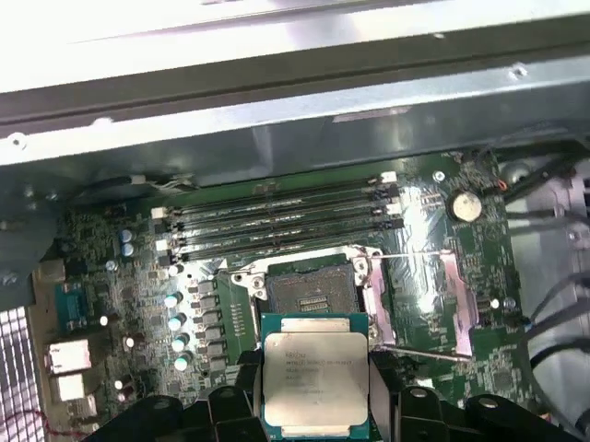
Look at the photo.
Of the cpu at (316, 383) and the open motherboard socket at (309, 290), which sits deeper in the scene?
the open motherboard socket
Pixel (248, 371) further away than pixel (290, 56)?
yes
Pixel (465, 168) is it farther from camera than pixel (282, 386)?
yes
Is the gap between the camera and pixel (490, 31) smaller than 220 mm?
yes
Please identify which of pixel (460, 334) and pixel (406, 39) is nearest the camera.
pixel (406, 39)
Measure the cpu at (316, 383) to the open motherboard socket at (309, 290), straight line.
102 mm
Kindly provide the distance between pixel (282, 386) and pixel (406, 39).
129 mm
